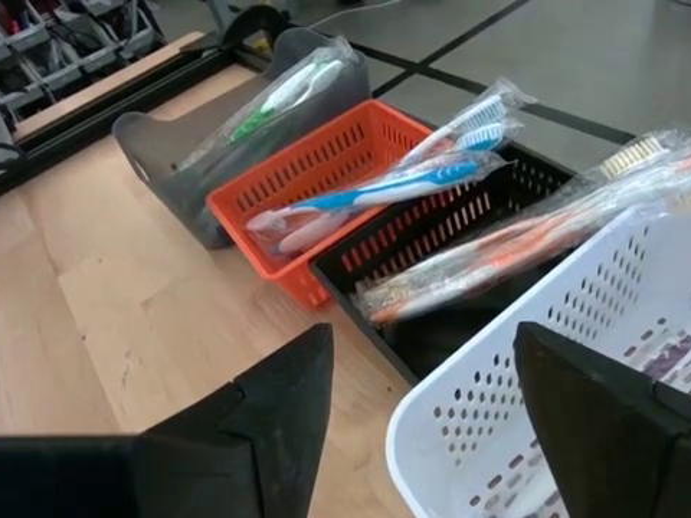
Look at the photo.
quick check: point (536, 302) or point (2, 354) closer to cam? Point (536, 302) is nearer.
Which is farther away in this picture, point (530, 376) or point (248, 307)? Farther: point (248, 307)
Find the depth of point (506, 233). Depth: 23.8cm.
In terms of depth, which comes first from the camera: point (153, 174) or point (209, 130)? Point (153, 174) sits closer.
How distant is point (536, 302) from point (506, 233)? About 6.2cm, straight-line.
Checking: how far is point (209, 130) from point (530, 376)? roughly 39.9cm
